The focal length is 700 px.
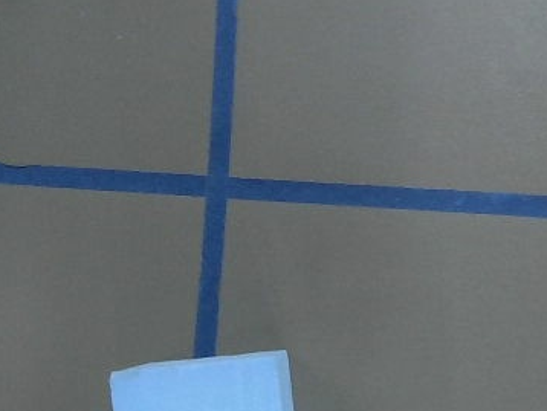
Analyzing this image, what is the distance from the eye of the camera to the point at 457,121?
12.50 inches

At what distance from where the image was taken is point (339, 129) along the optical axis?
321mm

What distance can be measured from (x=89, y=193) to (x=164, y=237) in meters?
0.041

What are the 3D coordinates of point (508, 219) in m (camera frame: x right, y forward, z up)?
(0.103, 0.308, -0.006)

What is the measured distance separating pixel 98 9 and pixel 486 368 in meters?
0.242

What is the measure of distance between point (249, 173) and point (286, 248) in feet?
0.125

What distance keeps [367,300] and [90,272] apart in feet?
0.411

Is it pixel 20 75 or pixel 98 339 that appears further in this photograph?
pixel 20 75

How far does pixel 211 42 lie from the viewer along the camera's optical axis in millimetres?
334

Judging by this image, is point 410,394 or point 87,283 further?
point 87,283

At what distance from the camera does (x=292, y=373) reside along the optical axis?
1.000 feet

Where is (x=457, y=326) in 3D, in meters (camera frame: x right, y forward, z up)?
(0.080, 0.302, -0.053)

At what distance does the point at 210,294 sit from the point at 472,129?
0.138 m

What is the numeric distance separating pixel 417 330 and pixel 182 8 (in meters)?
0.183

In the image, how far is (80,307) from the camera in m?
0.317

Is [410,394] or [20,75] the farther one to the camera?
[20,75]

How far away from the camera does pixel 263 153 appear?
0.323m

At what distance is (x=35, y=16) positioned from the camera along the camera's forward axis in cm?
34.3

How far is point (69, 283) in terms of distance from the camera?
0.320 meters

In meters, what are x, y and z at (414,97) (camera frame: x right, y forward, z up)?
(0.064, 0.321, 0.049)

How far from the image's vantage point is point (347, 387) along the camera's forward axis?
0.990ft
